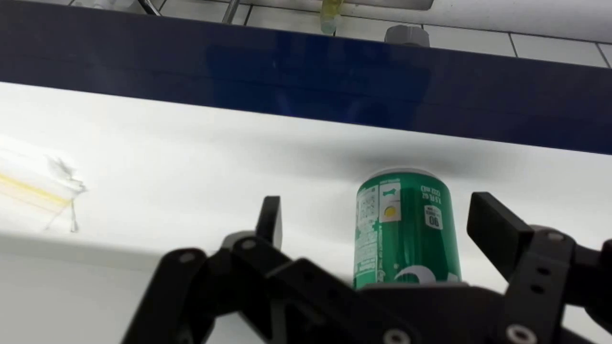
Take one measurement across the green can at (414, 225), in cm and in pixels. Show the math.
Actual size ~ 5.3 cm
Edge pixels: (355, 230), (453, 223)
Size in the image = sqrt((453 - 355)**2 + (230 - 223)**2) = 98 px
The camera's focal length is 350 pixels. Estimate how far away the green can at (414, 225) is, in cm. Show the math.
Depth = focal length * actual size / size in the image = 350 * 5.3 / 98 = 18.9 cm
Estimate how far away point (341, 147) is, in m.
0.199
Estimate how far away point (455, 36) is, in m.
0.811
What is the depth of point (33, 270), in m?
0.433
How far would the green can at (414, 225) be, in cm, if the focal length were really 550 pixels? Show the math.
Depth = focal length * actual size / size in the image = 550 * 5.3 / 98 = 29.7 cm
